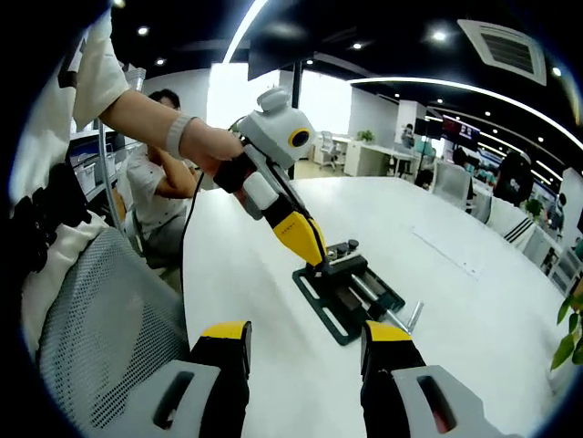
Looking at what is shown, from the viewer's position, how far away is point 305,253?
168 millimetres

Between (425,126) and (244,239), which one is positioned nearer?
(244,239)

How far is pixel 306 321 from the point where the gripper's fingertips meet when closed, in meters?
0.14

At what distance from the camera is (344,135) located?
5.00 m

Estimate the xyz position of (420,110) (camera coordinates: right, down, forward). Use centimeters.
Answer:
(358.3, -363.2, 411.5)

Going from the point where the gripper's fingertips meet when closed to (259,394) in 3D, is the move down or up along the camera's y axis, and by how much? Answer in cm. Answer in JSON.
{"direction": "down", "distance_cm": 11.6}

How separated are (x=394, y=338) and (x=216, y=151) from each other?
0.754ft

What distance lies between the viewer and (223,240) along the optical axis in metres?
0.40

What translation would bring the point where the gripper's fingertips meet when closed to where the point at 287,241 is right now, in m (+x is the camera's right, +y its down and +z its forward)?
(-0.016, -0.054, 0.042)

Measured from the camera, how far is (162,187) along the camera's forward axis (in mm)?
581

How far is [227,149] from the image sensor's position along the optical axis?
0.18 meters

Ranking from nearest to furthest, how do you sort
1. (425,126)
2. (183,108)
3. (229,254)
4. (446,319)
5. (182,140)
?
(182,140), (446,319), (229,254), (425,126), (183,108)

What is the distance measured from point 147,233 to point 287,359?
0.96 m

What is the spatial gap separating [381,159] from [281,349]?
4.73 meters

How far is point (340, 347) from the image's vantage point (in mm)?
215

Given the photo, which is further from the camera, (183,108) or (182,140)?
(183,108)

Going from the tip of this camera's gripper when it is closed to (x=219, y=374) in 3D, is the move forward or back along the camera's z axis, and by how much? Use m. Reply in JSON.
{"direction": "back", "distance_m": 0.073}

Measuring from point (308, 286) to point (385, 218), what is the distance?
1.255ft

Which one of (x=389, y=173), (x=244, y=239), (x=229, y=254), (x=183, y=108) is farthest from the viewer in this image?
(x=389, y=173)

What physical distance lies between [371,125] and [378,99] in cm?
99.9

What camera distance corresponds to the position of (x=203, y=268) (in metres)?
0.31

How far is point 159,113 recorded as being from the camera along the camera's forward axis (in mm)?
174

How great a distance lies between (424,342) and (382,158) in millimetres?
4657

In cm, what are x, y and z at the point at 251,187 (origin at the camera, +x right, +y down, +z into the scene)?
(-4.3, -4.0, 16.5)

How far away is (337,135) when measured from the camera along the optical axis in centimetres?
493.7

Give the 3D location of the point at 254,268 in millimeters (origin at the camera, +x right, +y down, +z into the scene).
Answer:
(-82, 65, 332)

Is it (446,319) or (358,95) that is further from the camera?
(358,95)
